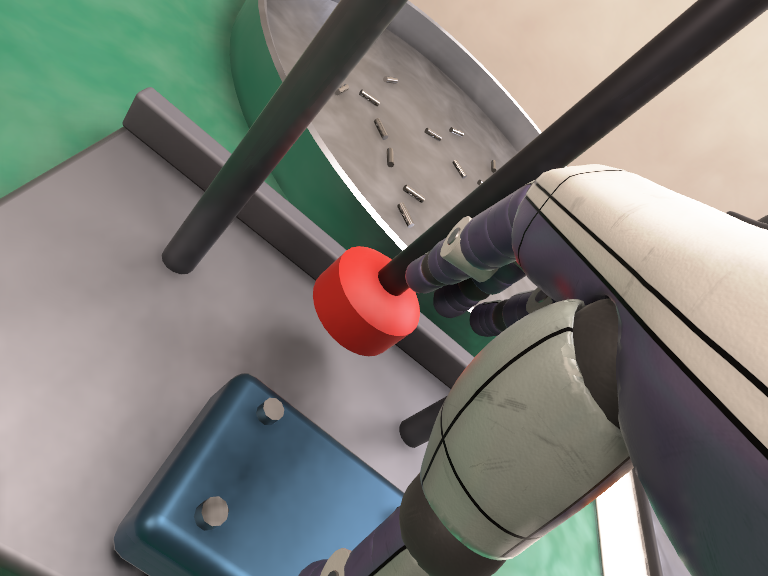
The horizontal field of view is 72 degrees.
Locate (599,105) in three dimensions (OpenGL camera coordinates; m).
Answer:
(0.075, 0.063, -0.182)

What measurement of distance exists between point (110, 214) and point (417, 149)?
1.274 feet

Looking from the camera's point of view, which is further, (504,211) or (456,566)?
(504,211)

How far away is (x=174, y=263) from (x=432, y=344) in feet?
0.56

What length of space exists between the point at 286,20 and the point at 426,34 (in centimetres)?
28.7

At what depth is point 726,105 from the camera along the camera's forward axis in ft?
6.66

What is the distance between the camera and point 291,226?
12.53 inches

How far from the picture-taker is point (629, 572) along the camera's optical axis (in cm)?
42.5

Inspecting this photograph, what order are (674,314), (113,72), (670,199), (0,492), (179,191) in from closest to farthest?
(674,314)
(670,199)
(0,492)
(179,191)
(113,72)

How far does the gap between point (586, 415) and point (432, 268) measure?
109 mm

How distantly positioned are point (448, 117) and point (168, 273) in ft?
1.76

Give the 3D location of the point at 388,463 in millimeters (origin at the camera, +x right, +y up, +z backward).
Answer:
(3, -101, -300)

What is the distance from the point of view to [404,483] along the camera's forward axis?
30.0cm

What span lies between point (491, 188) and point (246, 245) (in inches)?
6.58

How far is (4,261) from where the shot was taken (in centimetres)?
22.1

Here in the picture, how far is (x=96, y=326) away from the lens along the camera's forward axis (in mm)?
232

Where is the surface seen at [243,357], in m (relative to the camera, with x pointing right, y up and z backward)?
(-0.073, -0.036, -0.274)

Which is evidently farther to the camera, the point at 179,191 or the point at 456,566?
the point at 179,191

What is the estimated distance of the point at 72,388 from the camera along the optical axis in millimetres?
212

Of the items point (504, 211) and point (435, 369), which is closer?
point (504, 211)

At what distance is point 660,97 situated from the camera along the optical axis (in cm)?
206.3

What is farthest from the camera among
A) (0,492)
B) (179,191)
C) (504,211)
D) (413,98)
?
(413,98)

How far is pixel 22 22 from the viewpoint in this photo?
0.32 m
